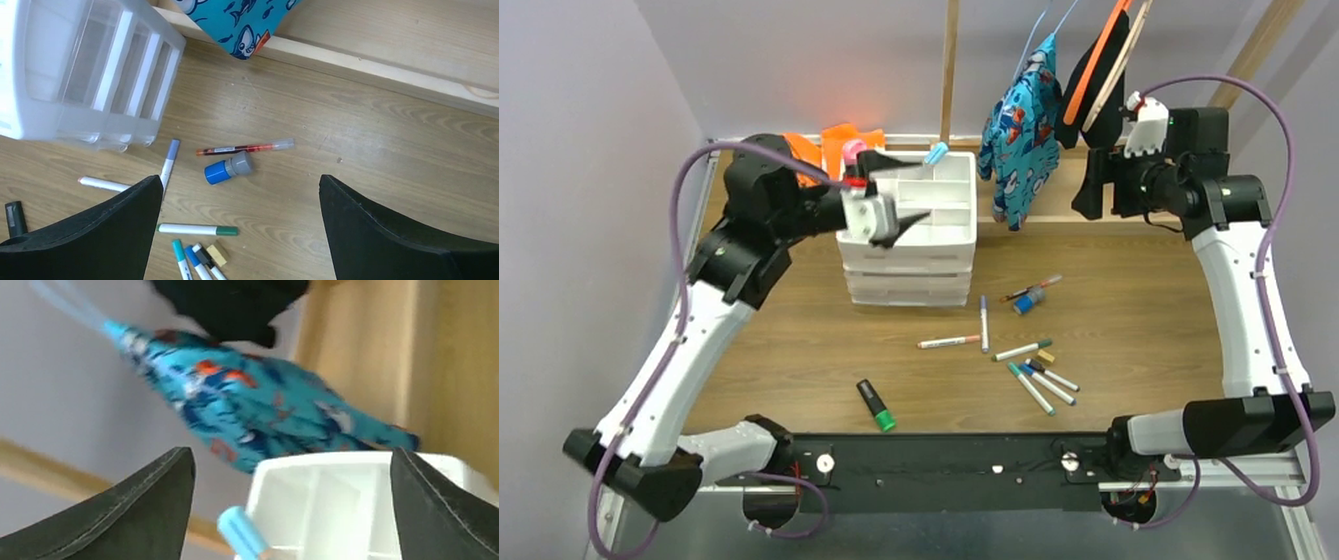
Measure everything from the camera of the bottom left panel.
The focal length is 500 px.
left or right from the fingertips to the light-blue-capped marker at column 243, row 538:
Left
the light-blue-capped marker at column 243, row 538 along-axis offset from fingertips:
7 cm
